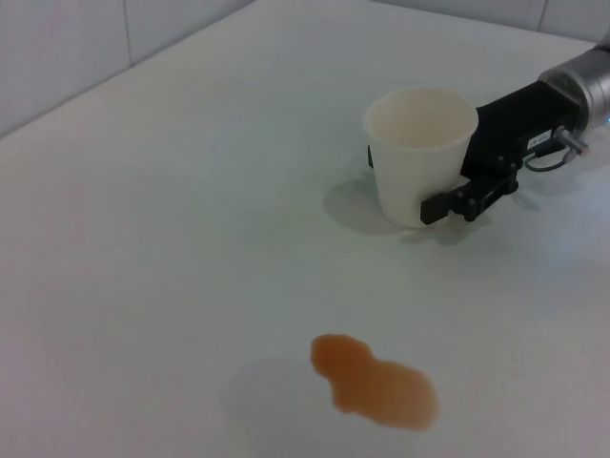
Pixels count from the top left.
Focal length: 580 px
Input: Guess how far pixel column 540, row 439 is from the lens.
Output: 29.7 cm.
Input: Estimate the camera's range to pixel column 334, row 343.
Output: 33.7 cm.
Input: I need to know: is pixel column 364, row 86 nearer the camera than pixel column 188, row 421 is?
Output: No.
Input: Can you tell how far pixel column 575, row 73 is from the camera?
Output: 42.1 cm.
Input: depth of pixel column 370, row 45
Output: 72.1 cm.
Input: How much distance separates the camera from pixel column 192, row 135?
Output: 51.6 cm.
Input: how far pixel column 192, row 135 from pixel column 575, row 73
Output: 30.9 cm.
